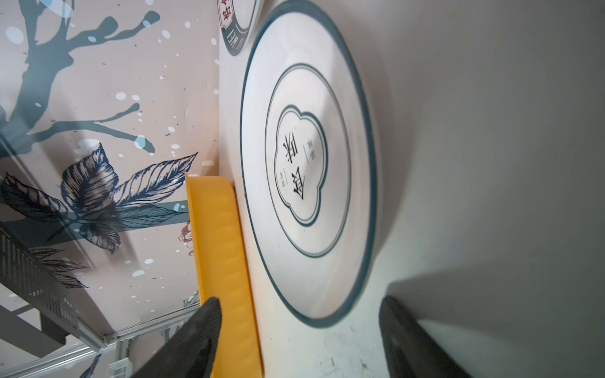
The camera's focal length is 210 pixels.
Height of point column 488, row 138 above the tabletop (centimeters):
0.0
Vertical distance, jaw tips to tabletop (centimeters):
3.5
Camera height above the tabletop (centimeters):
7.3
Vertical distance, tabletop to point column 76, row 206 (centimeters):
28.1
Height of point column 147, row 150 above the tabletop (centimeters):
13.2
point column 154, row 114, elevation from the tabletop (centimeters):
10.8
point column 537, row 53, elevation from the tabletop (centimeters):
0.0
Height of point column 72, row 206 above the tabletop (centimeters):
28.8
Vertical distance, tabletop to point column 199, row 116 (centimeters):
3.2
